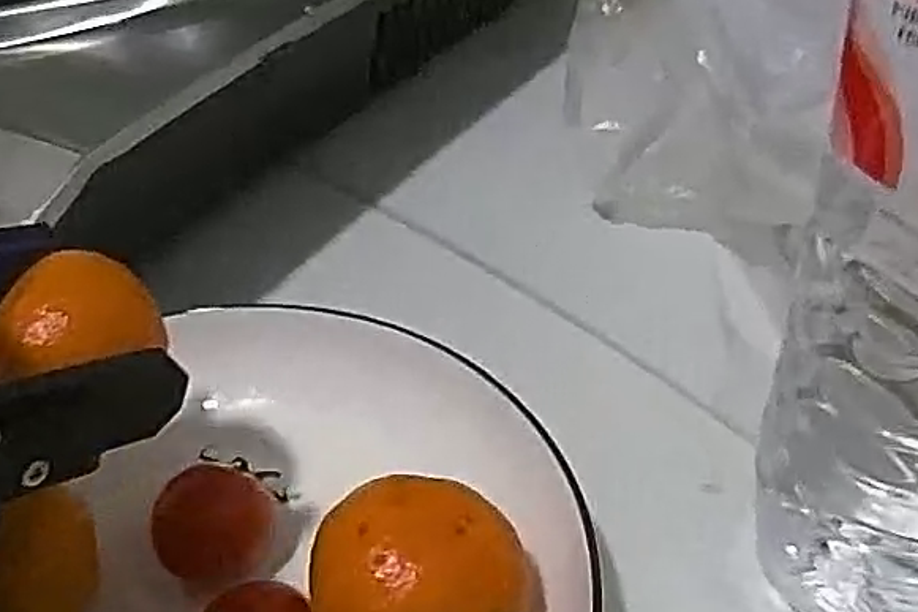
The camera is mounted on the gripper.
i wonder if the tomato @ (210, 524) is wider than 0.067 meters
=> No.
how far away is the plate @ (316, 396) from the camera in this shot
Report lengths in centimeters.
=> Around 25.0 centimeters.
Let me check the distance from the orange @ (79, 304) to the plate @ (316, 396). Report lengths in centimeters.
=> Around 8.3 centimeters.
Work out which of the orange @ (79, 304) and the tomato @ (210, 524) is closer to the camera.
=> The orange.
